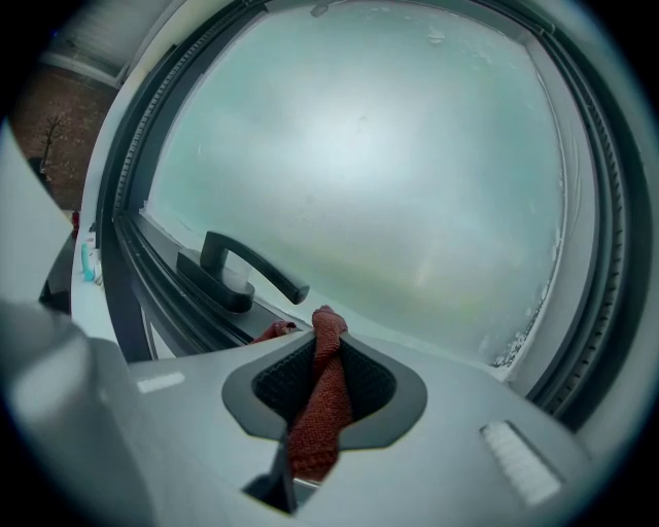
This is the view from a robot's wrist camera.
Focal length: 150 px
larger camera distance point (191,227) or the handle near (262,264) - point (191,227)
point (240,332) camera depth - 11.1 centimetres
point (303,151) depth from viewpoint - 14.0 centimetres
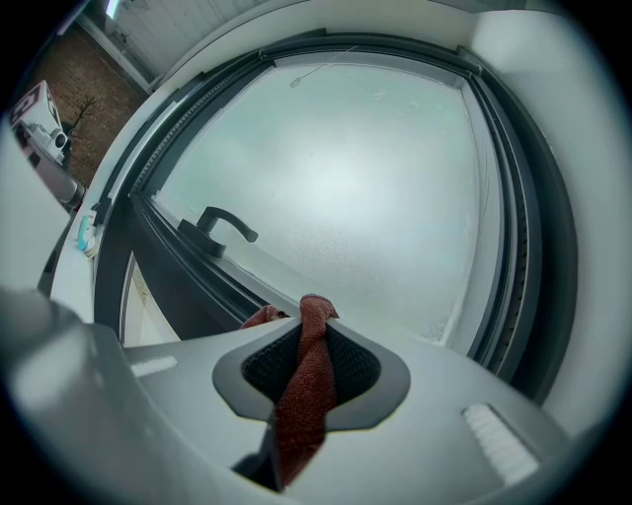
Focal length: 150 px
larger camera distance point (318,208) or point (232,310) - point (318,208)
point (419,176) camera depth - 18.9 centimetres
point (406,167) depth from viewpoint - 19.6 centimetres
